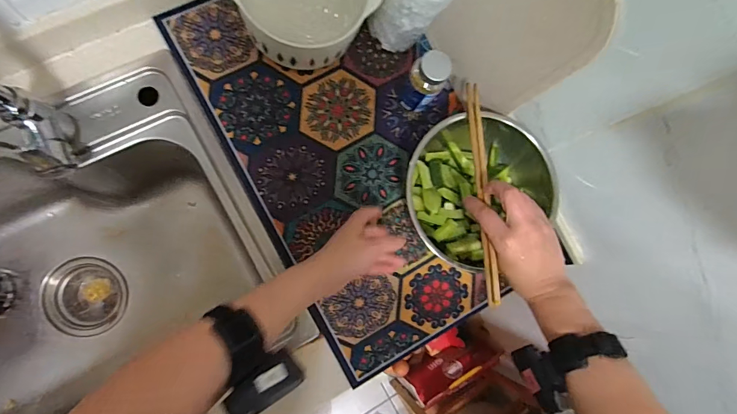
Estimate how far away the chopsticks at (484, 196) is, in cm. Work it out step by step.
Edge pixels: (470, 83), (495, 305)
Real span: about 27.8 cm
Apparent span = sqrt((495 - 470)^2 + (305 - 83)^2) = 223 px
Focal length: about 380 px
Distance = focal length * real span / apparent span = 380 * 27.8 / 223 = 47.4 cm
